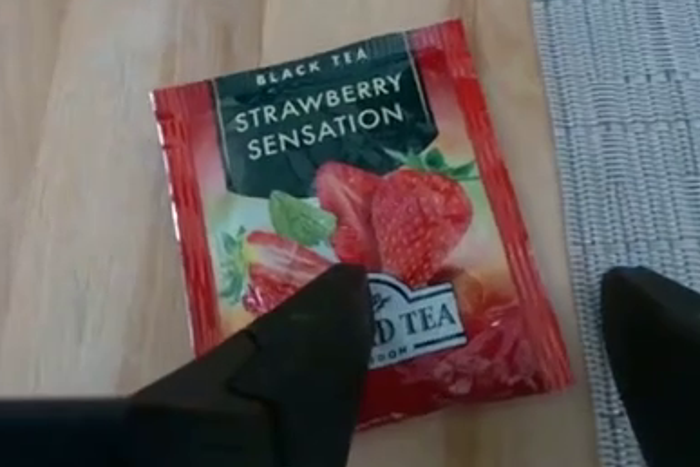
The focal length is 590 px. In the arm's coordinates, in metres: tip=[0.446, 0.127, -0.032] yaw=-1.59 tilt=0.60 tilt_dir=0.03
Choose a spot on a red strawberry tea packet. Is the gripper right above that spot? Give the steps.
Red strawberry tea packet: pixel (362, 219)
Where the gripper would land: (487, 274)
Error right in the image ≈ -0.023 m
Error up in the image ≈ 0.011 m
Image right, in the arm's axes = (cos(yaw), sin(yaw)) = (cos(-1.59), sin(-1.59)) = (-0.019, -1.000)
Image up, in the arm's axes = (-sin(yaw), cos(yaw)) = (1.000, -0.019)
Move = error right × image right + error up × image up = -0.023 × (-0.019, -1.000) + 0.011 × (1.000, -0.019) = (0.011, 0.023) m
New position = tip + move = (0.446, 0.127) + (0.011, 0.023) = (0.457, 0.150) m
Distance to move = √(0.011² + 0.023²) = 0.025 m
Lined up (within 0.02 m)? 0.025 ≥ 0.02, so no
